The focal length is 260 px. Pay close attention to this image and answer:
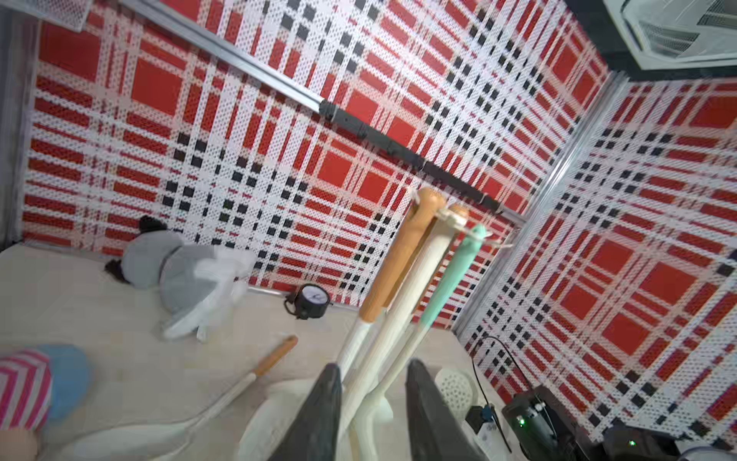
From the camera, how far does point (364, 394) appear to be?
0.275 meters

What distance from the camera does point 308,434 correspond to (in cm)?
6.2

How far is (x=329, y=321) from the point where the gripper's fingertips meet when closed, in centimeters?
62.8

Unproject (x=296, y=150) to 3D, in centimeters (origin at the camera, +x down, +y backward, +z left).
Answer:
(-16.7, -59.9, 17.6)

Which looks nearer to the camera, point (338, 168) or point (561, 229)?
point (338, 168)

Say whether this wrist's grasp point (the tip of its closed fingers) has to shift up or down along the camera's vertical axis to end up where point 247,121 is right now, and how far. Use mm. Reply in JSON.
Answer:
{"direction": "up", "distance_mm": 260}

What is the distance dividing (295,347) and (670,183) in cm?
96.4

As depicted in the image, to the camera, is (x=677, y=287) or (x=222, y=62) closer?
(x=222, y=62)

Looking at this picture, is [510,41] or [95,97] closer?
[95,97]

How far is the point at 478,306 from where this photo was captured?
97.6cm

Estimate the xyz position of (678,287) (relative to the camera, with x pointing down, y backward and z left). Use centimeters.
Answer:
(12.4, -57.5, -68.1)

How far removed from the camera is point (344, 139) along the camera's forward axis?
62.1cm

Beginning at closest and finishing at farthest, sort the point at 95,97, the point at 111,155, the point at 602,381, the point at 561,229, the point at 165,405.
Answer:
the point at 165,405, the point at 95,97, the point at 111,155, the point at 602,381, the point at 561,229

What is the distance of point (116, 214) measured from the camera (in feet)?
1.766

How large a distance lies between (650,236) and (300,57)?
0.903 meters

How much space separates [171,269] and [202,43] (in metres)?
0.373

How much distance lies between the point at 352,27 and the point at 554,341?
0.919 m

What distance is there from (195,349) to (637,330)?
94.9 centimetres

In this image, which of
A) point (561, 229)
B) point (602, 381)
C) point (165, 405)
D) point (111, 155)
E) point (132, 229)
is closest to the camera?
point (165, 405)

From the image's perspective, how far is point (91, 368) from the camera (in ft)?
1.187

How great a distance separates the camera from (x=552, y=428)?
0.323m

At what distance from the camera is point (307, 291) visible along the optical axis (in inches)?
27.23

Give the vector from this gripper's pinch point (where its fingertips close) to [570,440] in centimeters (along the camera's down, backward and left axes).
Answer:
(19.0, -21.6, -23.8)

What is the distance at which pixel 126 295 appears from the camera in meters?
0.477

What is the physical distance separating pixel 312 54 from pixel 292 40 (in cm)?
4.2

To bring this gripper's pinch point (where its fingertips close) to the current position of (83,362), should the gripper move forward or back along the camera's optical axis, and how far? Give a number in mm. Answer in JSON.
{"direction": "forward", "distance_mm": 223}

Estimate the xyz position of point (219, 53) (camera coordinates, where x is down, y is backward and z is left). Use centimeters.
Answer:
(-28.8, -45.8, 27.1)
